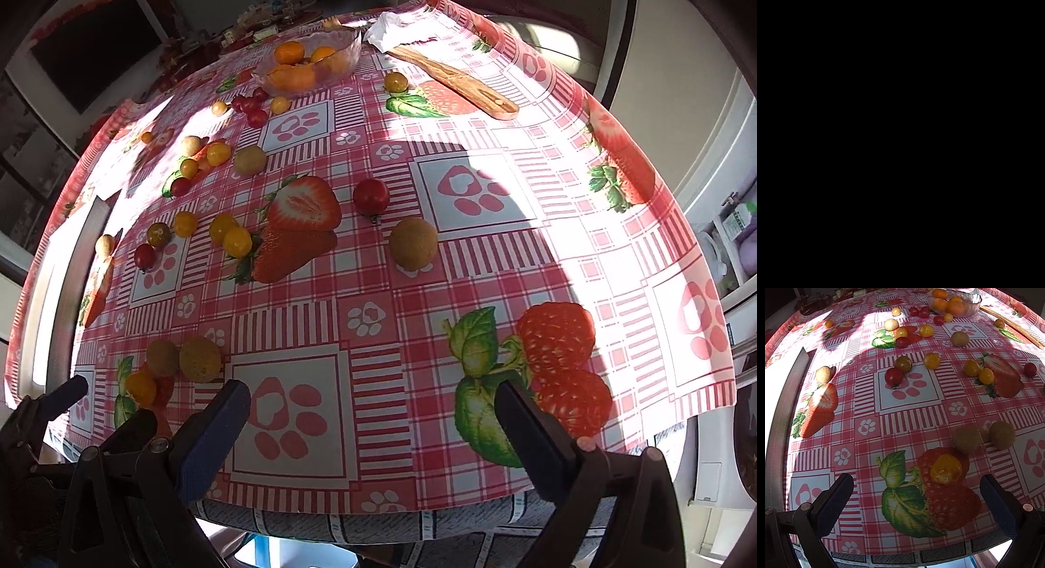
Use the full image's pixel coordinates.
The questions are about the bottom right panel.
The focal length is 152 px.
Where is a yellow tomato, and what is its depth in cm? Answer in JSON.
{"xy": [945, 468], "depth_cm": 11.0}
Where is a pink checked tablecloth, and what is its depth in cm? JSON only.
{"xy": [904, 420], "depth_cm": 15.2}
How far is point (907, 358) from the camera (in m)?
0.168
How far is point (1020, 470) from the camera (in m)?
0.122
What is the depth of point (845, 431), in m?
0.152
